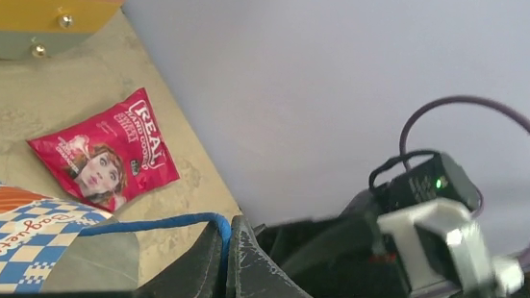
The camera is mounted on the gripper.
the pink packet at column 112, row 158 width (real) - 150 mm
